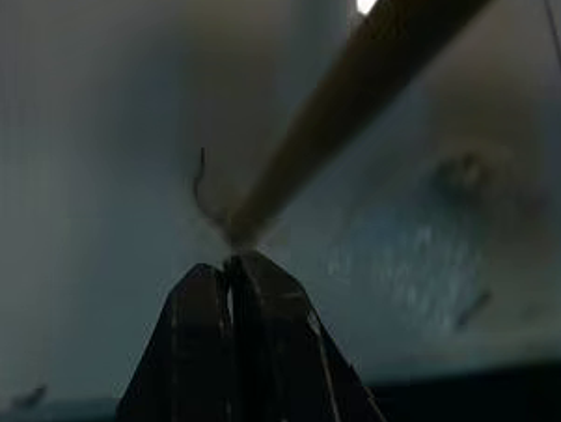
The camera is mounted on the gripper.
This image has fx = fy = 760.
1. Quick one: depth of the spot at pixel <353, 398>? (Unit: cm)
8 cm
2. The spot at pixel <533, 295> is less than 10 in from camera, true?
no
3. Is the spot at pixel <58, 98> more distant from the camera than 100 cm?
no
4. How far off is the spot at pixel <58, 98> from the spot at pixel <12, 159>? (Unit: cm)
8 cm
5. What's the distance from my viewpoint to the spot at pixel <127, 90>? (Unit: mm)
783 mm
